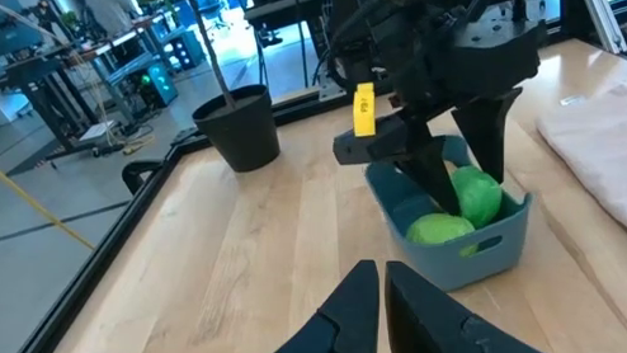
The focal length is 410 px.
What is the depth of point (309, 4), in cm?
112.3
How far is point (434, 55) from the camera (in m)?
0.283
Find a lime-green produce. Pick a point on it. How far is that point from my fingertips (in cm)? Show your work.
Where the fingertips would meet: at (384, 282), depth ≈ 11.0 cm
Lime-green produce: at (479, 192), depth ≈ 33.3 cm
Forward = object depth - fingertip depth = 33.3 - 11.0 = 22.3 cm
Right of the fingertips ≈ 9.8 cm
Down from the fingertips ≈ -3.4 cm
Total distance = √(forward² + right² + down²) = √(22.3² + 9.8² + (-3.4)²) = 24.6 cm
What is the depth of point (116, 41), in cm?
446.5
